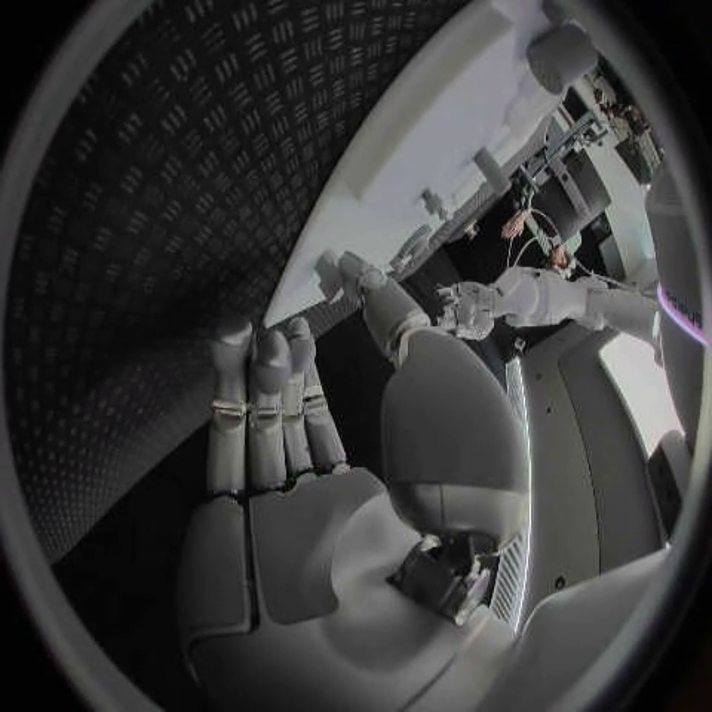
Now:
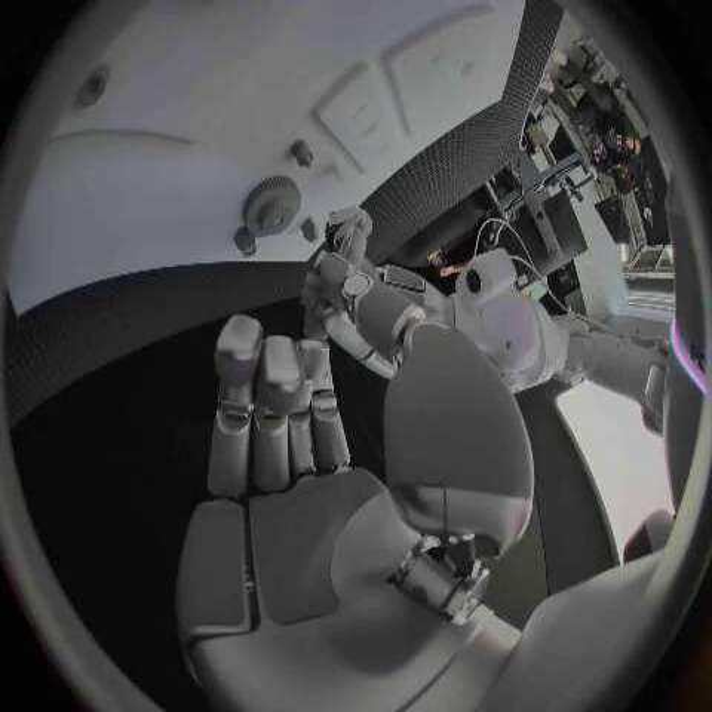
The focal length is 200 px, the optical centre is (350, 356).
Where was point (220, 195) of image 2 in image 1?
[399, 241]
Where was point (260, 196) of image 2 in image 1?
[417, 240]
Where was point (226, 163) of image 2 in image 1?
[411, 226]
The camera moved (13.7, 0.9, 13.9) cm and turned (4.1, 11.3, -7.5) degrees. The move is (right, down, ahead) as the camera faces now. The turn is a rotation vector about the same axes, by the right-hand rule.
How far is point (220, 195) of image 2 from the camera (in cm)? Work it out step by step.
Same point in image 1: (399, 241)
Lens distortion: too large to triangulate
Depth by eye ≈ 12.3 cm
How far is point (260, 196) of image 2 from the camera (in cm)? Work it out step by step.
Same point in image 1: (417, 240)
Lens distortion: too large to triangulate
Depth by eye ≈ 14.3 cm
